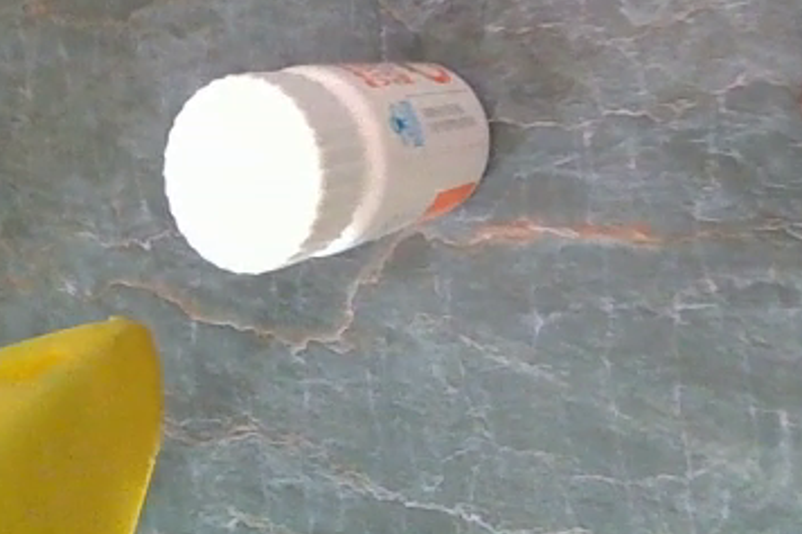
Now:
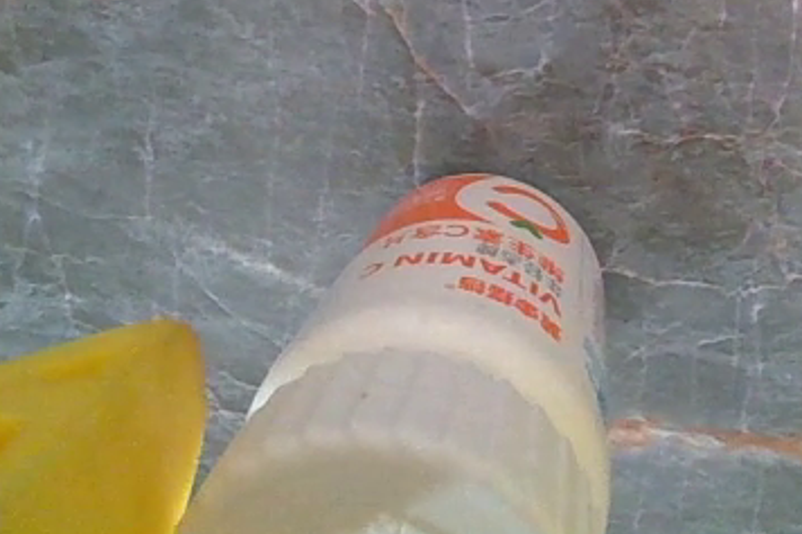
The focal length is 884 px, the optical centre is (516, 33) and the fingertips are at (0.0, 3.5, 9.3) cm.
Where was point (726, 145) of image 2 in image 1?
[555, 30]
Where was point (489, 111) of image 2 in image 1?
[421, 27]
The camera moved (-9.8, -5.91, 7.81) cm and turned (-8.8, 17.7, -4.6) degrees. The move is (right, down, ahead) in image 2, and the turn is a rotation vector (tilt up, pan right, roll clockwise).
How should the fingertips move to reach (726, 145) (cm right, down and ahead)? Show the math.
Match in image 1: (555, 30)
Lens distortion: small
With the camera's turn undone = (555, 30) rotated by (8.8, -17.7, 4.6) degrees = (281, -119)
Parallax in x = 281 - 726 = -445 px
Pixels from centre = 281 - 516 = -235 px
Depth = (focal length · move right - pixels from centre · move ahead) / parallax = (884 · (-9.8) - (-235) · 7.81) / (-445) = (-8663.2 - (-1835.35)) / (-445) = -6827.85 / (-445) = 15.3 cm
Right of the camera = (x - centre x) · depth / focal length = (726 - 516) · 15.3 / 884 = 3.6 cm
Down from the camera = (y - centre y) · depth / focal length = (145 - 33) · 15.3 / 884 = 1.9 cm
Offset = (right, down, depth) - fingertips = (3.6, 1.9, 15.3) - (0.0, 3.5, 9.3) = (3.6, -1.6, 6.0) cm
Is that point where the fingertips would close? no
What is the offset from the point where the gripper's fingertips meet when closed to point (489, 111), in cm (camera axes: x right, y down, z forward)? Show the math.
Match in image 1: (421, 27)
Lens distortion: small
With the camera's turn undone = (421, 27) rotated by (8.8, -17.7, 4.6) degrees = (128, -138)
Parallax in x = 128 - 489 = -361 px
Pixels from centre = 128 - 516 = -388 px
Depth = (focal length · move right - pixels from centre · move ahead) / parallax = (884 · (-9.8) - (-388) · 7.81) / (-361) = (-8663.2 - (-3030.28)) / (-361) = -5632.92 / (-361) = 15.6 cm
Right of the camera = (x - centre x) · depth / focal length = (489 - 516) · 15.6 / 884 = -0.5 cm
Down from the camera = (y - centre y) · depth / focal length = (111 - 33) · 15.6 / 884 = 1.4 cm
Offset = (right, down, depth) - fingertips = (-0.5, 1.4, 15.6) - (0.0, 3.5, 9.3) = (-0.5, -2.1, 6.3) cm
Is that point where the fingertips would close? no
